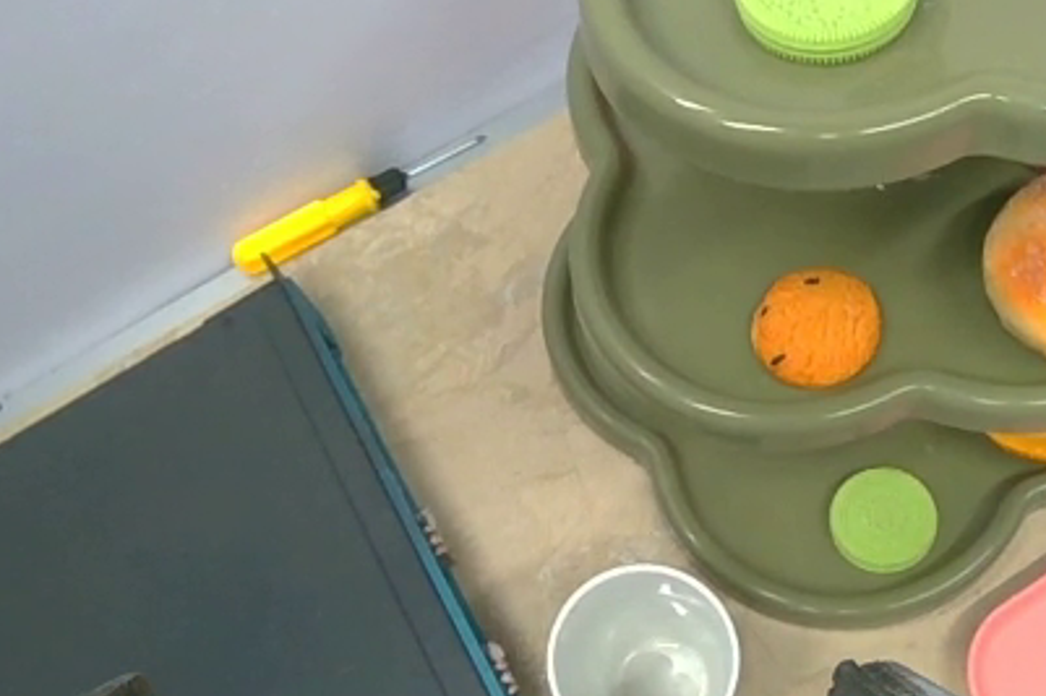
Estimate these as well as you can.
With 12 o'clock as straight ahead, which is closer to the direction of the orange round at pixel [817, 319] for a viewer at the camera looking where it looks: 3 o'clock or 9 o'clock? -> 3 o'clock
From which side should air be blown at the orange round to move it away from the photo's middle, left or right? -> Left
